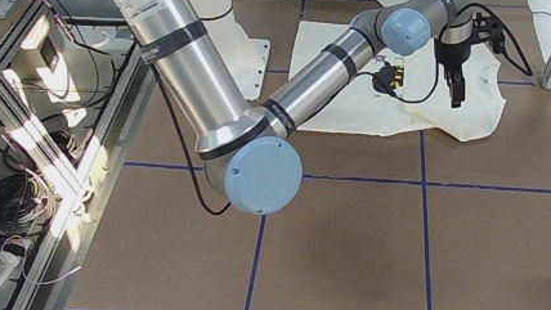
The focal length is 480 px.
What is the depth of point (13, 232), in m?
1.94
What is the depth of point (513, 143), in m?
1.33
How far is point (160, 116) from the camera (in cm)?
136.4
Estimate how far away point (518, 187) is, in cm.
123.4
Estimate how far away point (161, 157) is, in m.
1.28
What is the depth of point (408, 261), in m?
1.11
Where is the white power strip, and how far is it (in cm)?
(5, 263), 184.0 cm
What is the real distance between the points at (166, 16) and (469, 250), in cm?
83.0
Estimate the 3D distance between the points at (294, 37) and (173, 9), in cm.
101.9
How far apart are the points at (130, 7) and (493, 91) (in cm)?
112.3
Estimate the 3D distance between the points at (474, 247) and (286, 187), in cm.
60.8
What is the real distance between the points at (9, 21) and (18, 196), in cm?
76.7
